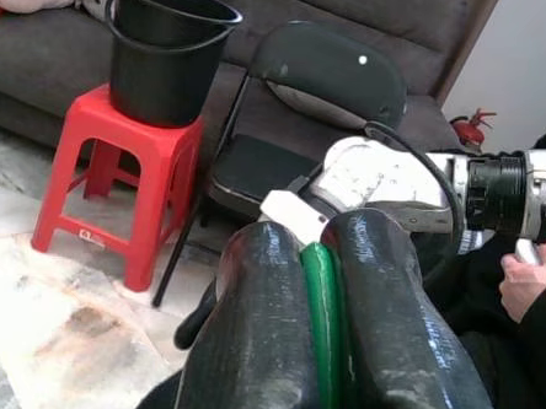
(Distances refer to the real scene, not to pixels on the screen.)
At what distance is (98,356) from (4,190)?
630mm

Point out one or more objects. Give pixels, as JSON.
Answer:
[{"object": "green hanger", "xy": [321, 324]}]

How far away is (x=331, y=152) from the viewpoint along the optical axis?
405 mm

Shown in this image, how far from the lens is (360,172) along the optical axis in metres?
0.39

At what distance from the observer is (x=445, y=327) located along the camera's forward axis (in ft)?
0.22

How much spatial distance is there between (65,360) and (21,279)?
0.847 ft

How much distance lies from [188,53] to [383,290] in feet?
3.53

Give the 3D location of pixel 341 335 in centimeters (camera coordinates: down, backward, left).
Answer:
(1.8, -6.8, -0.9)

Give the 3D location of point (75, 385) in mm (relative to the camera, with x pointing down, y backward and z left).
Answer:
(375, -1020, 408)

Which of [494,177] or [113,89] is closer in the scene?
[494,177]

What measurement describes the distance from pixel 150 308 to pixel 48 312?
246 millimetres

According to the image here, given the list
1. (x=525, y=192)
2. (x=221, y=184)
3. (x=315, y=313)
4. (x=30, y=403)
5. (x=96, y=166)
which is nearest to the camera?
(x=315, y=313)

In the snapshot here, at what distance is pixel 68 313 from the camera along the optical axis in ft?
3.80

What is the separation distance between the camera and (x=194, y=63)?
1.10m

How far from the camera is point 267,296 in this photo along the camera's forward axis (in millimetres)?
69

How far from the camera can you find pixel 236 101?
1.31 m

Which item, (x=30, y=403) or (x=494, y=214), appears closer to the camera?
(x=494, y=214)

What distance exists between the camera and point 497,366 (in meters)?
0.78
